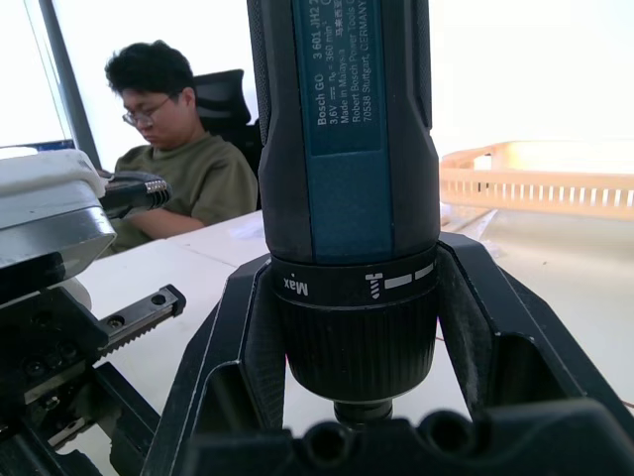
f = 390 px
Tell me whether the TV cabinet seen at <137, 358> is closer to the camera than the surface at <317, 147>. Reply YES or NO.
can't see any TV cabinet

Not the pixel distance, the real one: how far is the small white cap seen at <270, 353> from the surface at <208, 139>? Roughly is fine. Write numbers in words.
no small white cap visible

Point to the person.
<183, 148>

